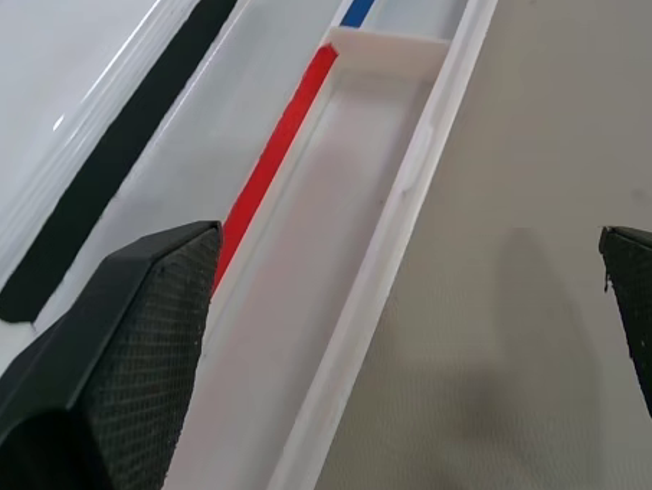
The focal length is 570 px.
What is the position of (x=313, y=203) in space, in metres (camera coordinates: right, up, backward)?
(-0.003, 0.011, -0.146)

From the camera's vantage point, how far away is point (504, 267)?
130mm

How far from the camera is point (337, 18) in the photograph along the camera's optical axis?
156 millimetres

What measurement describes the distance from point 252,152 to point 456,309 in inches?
2.75

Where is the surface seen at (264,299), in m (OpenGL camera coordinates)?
(-0.014, -0.012, -0.136)

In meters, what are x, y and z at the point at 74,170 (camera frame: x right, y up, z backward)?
(-0.062, 0.019, -0.146)

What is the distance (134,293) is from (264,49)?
0.12 meters

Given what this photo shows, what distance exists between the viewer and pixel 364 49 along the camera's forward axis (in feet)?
0.51

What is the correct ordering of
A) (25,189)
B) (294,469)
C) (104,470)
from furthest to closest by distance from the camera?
(25,189) > (294,469) > (104,470)

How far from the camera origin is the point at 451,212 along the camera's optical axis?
0.459 ft

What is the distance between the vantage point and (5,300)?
13.9 centimetres

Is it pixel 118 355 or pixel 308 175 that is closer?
pixel 118 355

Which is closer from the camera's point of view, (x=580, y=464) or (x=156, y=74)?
(x=580, y=464)

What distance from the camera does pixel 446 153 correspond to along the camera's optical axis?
0.15m

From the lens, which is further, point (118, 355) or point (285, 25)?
point (285, 25)

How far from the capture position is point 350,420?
0.12 metres

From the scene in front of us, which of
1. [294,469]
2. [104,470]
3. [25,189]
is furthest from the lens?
[25,189]

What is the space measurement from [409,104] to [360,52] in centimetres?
2.1

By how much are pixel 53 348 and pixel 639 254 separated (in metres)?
0.08

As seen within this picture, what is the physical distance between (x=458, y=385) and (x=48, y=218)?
104 mm

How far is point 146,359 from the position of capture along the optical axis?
7.0 cm

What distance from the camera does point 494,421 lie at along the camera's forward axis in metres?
0.12
